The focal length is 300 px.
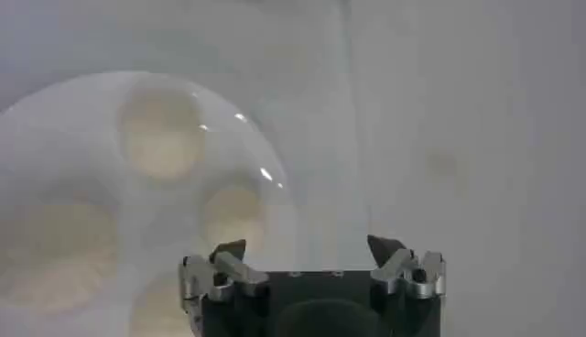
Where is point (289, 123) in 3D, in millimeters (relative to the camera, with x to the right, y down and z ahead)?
(-9, -70, 414)

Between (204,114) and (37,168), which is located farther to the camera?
(204,114)

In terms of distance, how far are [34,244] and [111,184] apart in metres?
0.07

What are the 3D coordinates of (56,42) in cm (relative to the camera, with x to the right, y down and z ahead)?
(-21.1, -11.5, 26.3)

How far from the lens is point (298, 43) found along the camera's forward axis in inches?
17.16

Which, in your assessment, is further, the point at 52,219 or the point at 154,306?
the point at 154,306

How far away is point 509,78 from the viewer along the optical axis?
0.35m

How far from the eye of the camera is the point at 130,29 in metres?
0.30

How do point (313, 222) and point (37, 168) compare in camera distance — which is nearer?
point (37, 168)

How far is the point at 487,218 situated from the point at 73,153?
444 mm

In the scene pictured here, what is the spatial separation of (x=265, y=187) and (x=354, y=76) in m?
0.26

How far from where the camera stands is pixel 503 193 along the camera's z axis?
355 mm

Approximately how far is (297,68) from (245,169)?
0.17m

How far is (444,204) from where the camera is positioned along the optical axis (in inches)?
16.06

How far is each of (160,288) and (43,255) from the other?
0.10 m

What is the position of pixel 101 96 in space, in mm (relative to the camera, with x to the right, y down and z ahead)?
(-175, -69, 268)

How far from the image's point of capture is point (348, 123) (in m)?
0.48

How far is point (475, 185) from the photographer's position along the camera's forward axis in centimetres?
37.9

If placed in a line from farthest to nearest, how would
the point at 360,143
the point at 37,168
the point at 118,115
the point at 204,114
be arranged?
the point at 360,143, the point at 204,114, the point at 118,115, the point at 37,168

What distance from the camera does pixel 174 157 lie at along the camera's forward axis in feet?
1.02

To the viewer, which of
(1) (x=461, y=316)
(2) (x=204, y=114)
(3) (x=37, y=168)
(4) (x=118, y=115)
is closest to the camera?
(3) (x=37, y=168)

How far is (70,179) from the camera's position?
0.832ft

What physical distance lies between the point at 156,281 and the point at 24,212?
0.12 m
